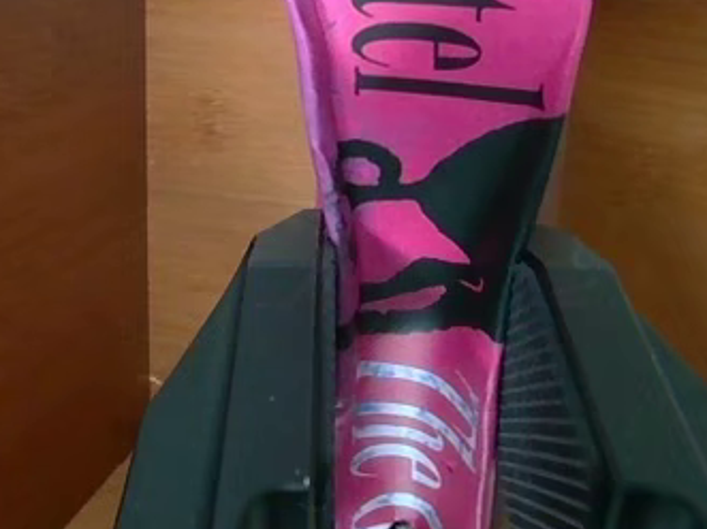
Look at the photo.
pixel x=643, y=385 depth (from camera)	0.07m
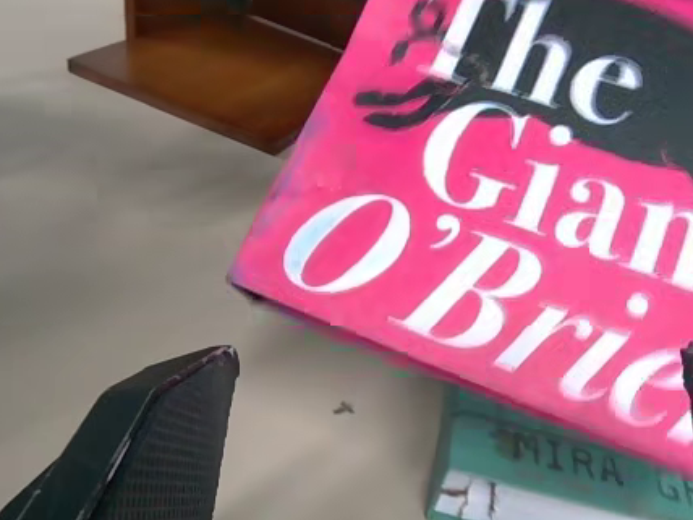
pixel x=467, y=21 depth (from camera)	0.19m
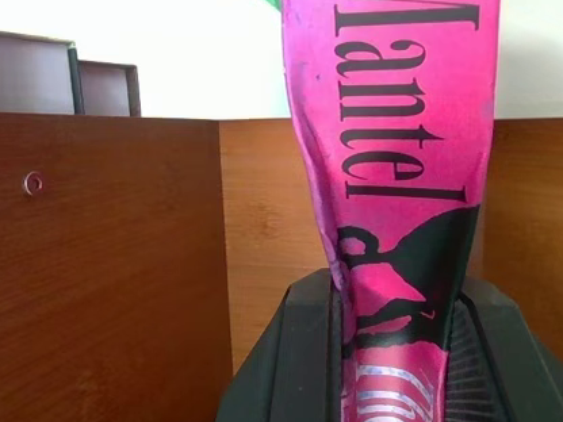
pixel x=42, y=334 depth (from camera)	0.20m
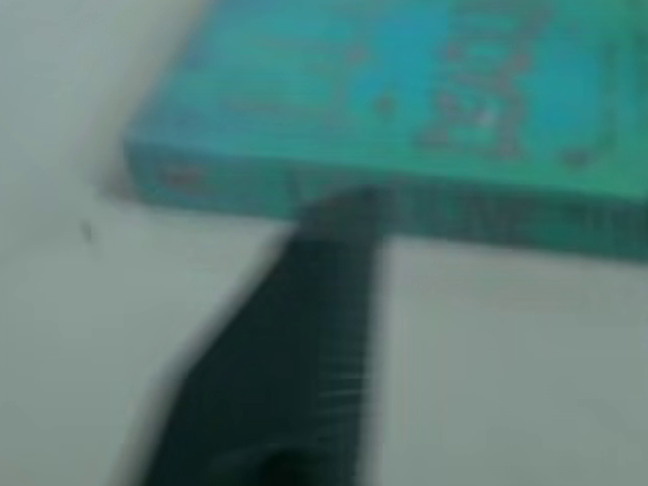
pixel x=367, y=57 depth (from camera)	0.32m
